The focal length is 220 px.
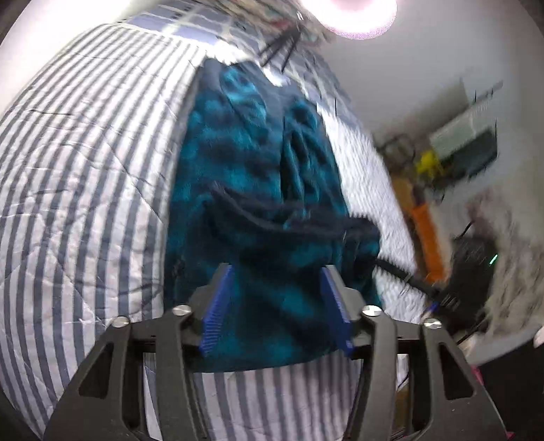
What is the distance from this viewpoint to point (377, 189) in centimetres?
57.3

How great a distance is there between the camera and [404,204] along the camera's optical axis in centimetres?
185.3

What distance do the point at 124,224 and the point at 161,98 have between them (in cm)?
19.6

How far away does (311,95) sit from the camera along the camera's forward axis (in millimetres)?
613

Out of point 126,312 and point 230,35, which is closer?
point 126,312

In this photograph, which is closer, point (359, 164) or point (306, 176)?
point (306, 176)

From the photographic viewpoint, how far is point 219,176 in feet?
0.714

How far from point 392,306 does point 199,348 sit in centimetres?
45.3

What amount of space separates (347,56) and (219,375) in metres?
1.952

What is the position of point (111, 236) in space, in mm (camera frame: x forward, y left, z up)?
(155, 145, -15)

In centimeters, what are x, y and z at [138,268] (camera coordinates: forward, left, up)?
(16.2, 11.8, -4.3)

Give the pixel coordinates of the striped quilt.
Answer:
(81,175)

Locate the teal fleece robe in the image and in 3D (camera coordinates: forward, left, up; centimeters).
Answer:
(253, 188), at (23.7, 2.1, 3.5)

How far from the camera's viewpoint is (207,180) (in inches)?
8.21

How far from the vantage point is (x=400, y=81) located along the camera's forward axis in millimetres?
1472

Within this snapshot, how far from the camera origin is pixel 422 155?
1983 mm

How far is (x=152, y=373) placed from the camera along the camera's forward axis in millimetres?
126

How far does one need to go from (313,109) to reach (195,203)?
0.344m

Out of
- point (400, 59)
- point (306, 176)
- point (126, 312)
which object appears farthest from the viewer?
point (400, 59)
